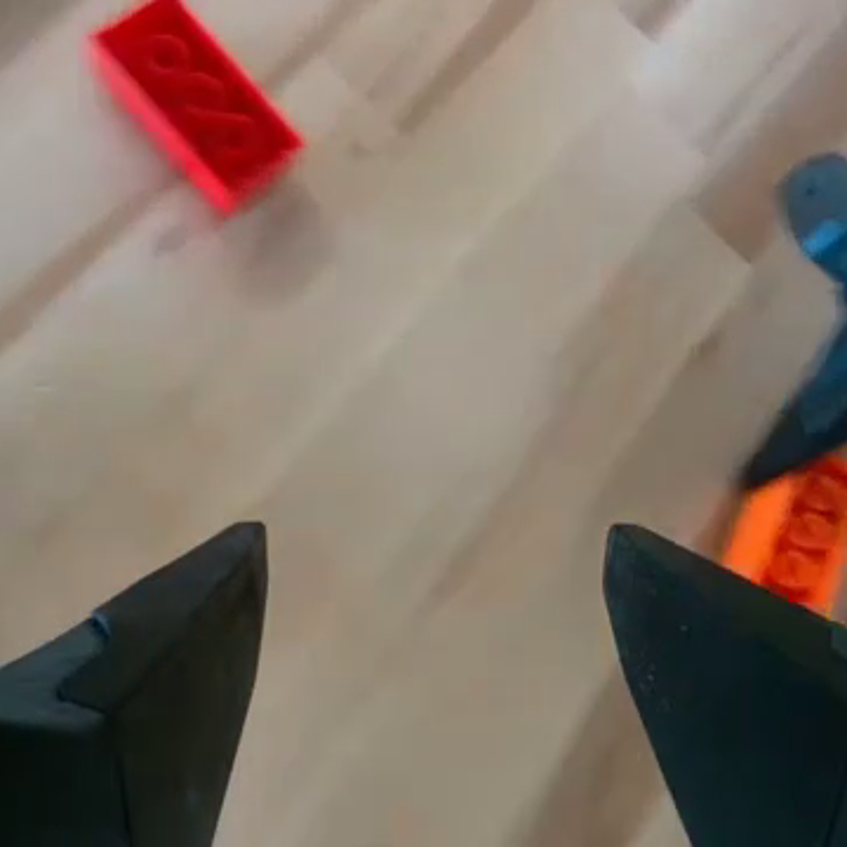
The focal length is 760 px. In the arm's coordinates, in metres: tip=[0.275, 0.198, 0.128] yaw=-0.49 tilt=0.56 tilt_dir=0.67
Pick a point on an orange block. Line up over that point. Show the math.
Orange block: at (801, 525)
Where the gripper would land: (302, 560)
Gap right in the picture: about 0.183 m
Gap up in the picture: about 0.012 m
Picture right, in the arm's axes = (cos(yaw), sin(yaw)) = (cos(-0.49), sin(-0.49)) = (0.882, -0.471)
Picture up, in the arm's axes = (-sin(yaw), cos(yaw)) = (0.471, 0.882)
Move = gap right * picture right + gap up * picture up = 0.183 * (0.882, -0.471) + 0.012 * (0.471, 0.882) = (0.167, -0.076) m
Target = tip + move = (0.275, 0.198) + (0.167, -0.076) = (0.442, 0.122) m
Distance to move = sqrt(0.167^2 + (-0.076)^2) = 0.183 m
Already lined up (within 0.02 m)? 0.183 >= 0.02, so no
